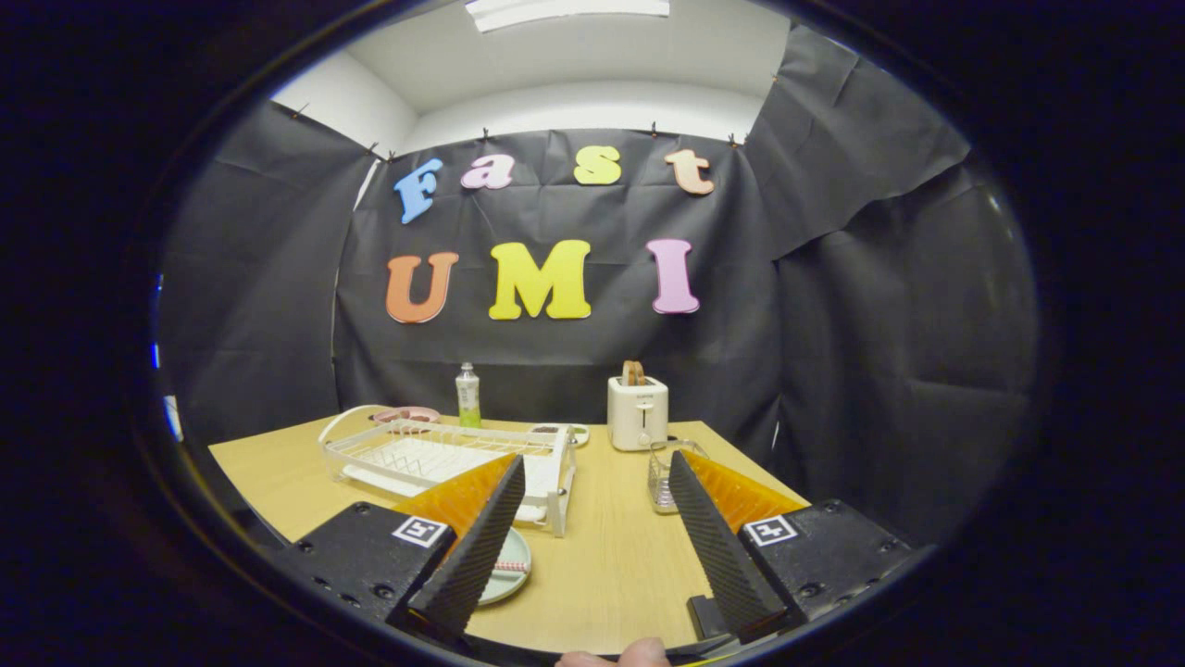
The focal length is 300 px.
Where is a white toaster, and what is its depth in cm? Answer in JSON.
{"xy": [638, 412], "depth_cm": 62.9}
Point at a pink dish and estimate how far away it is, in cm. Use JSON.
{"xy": [407, 413], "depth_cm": 75.6}
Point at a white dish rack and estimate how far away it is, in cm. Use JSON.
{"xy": [436, 454], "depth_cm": 49.8}
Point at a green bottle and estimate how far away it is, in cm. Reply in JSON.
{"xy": [468, 396], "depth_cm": 70.3}
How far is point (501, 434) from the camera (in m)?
0.556
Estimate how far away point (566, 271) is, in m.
0.992
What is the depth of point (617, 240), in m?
1.020
